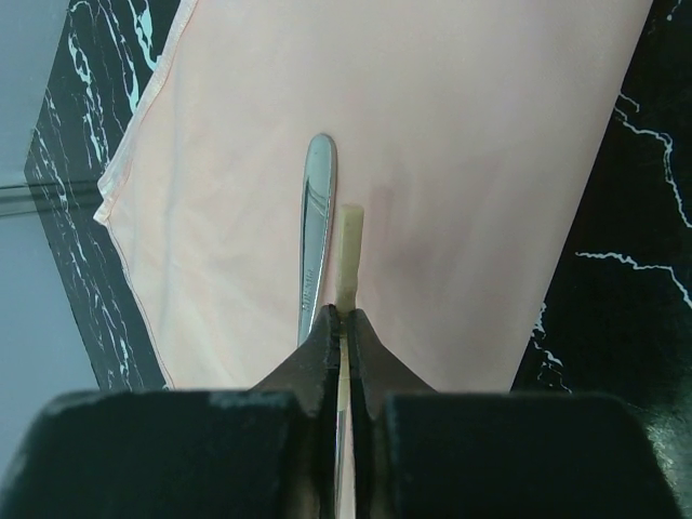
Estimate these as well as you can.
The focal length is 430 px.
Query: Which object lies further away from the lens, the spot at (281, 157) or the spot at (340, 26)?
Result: The spot at (281, 157) is farther.
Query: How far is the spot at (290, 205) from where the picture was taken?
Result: 18.5 cm from the camera.
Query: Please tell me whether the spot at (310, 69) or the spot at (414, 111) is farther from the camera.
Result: The spot at (310, 69).
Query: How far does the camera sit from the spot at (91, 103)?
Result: Roughly 31.6 cm.
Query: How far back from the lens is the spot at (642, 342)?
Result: That's 10.8 cm.
